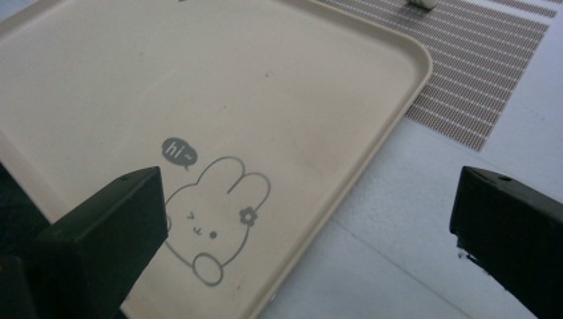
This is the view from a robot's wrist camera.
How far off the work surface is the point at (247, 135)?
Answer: 0 centimeters
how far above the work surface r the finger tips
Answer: 7 centimeters
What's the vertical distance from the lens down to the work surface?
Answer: 18 centimeters
